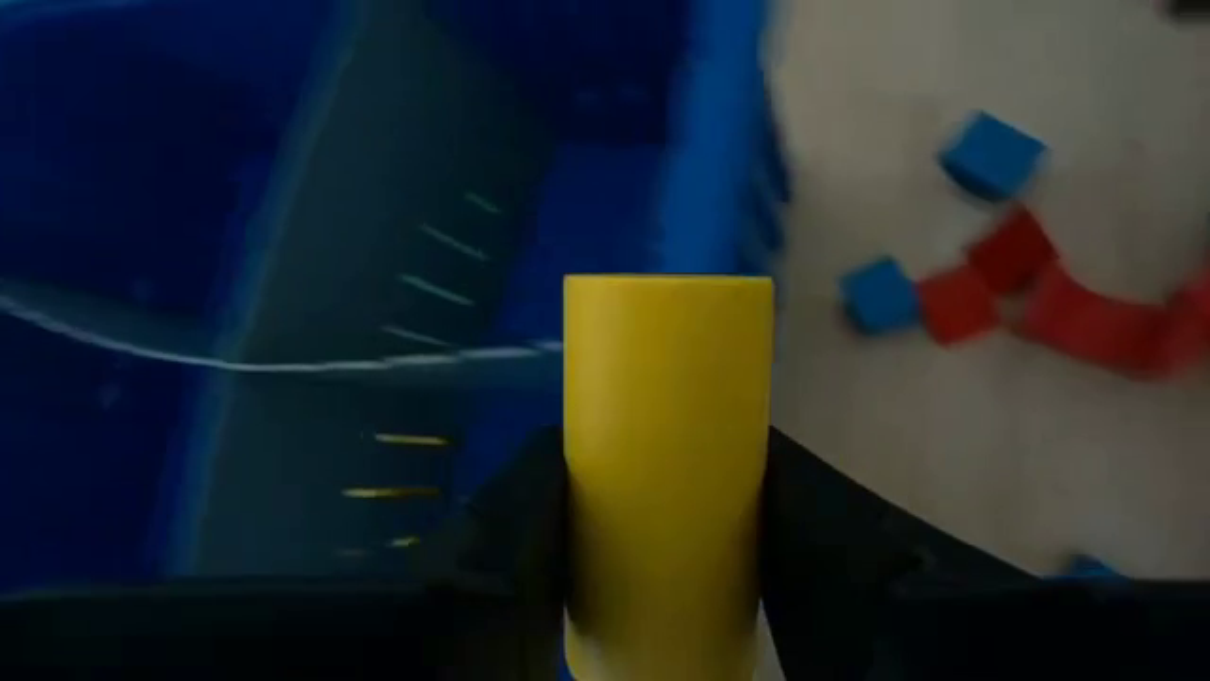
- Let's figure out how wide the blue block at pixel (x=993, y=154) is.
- Best guess: 39 millimetres.
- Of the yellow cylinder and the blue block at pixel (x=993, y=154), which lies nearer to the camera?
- Looks like the yellow cylinder.
